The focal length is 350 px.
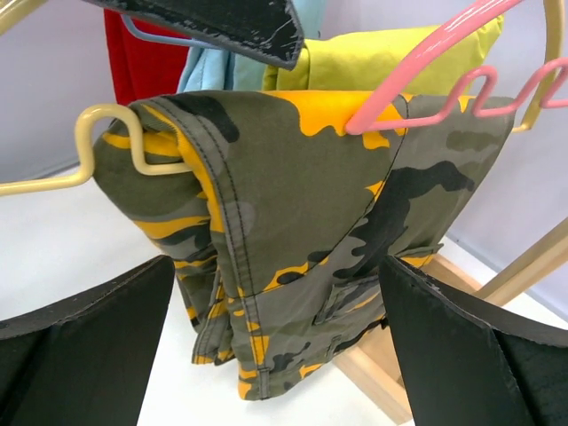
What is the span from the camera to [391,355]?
1.551ft

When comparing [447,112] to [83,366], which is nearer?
[83,366]

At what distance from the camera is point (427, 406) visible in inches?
4.05

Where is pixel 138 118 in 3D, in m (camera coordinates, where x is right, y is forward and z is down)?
(-0.058, 0.139, -0.039)

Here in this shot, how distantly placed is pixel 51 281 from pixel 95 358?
47.0 centimetres

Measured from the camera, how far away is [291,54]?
11.5cm

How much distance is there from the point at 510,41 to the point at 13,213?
768 millimetres

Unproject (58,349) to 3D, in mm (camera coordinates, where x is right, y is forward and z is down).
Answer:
(-48, 73, 28)

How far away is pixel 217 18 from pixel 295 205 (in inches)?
4.25

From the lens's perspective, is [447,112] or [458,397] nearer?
[458,397]

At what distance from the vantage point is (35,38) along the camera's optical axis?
0.509m

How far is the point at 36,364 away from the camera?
0.066 metres

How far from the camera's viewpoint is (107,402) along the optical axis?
9.4cm

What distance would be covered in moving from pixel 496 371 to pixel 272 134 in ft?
0.403

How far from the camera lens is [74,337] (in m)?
0.078

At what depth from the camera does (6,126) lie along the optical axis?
1.819 ft

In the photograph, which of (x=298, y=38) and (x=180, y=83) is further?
(x=180, y=83)
